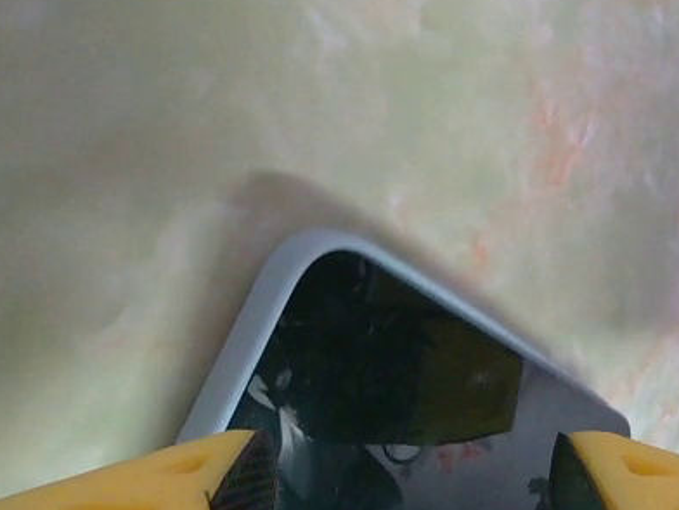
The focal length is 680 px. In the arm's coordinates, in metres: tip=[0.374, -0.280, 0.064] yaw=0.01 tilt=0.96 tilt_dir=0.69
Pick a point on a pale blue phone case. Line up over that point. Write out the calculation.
Pale blue phone case: pixel (245, 346)
Where the gripper would land: (249, 377)
Offset right in the picture ≈ 0.001 m
Offset up in the picture ≈ 0.005 m
Picture right, in the arm's axes = (cos(yaw), sin(yaw)) = (cos(0.01), sin(0.01)) = (1.000, 0.010)
Picture up, in the arm's axes = (-sin(yaw), cos(yaw)) = (-0.010, 1.000)
Move = offset right · picture right + offset up · picture up = 0.001 · (1.000, 0.010) + 0.005 · (-0.010, 1.000) = (0.001, 0.005) m
Goal = tip + move = (0.374, -0.280) + (0.001, 0.005) = (0.375, -0.275) m
Distance to move = √(0.001² + 0.005²) = 0.005 m
Lined up before the move (within 0.02 m)? 0.005 < 0.02, so yes
